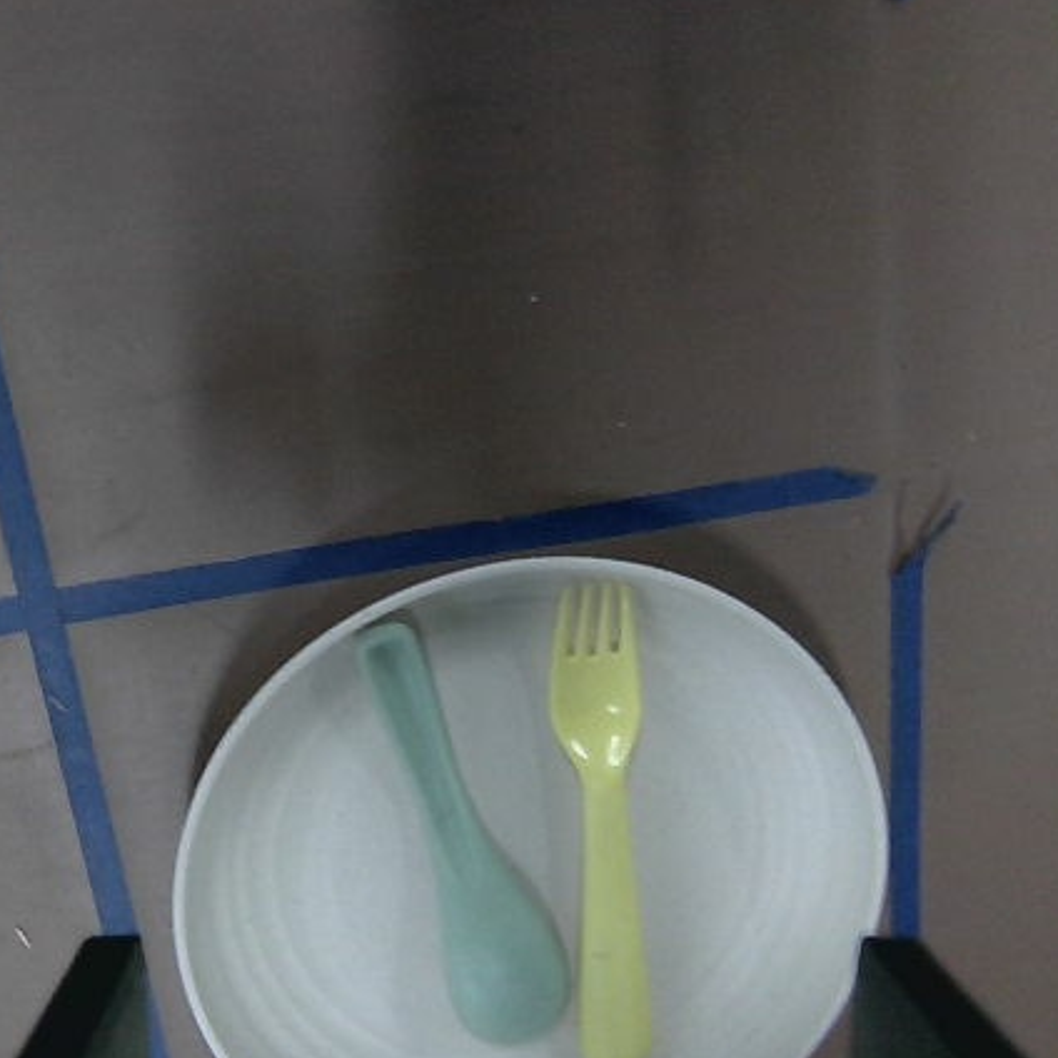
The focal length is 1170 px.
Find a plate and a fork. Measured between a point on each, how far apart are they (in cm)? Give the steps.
Plate: pixel (303, 899), depth: about 35.0 cm
Fork: pixel (597, 699), depth: about 32.6 cm
Difference across the image: about 10.5 cm
Depth difference = 35.0 - 32.6 = 2.4 cm
Straight-line distance = sqrt(difference across the image^2 + depth difference^2) = sqrt(10.5^2 + 2.4^2) = 10.8 cm
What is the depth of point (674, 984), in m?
0.372
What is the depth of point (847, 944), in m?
0.357
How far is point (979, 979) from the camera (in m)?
0.385
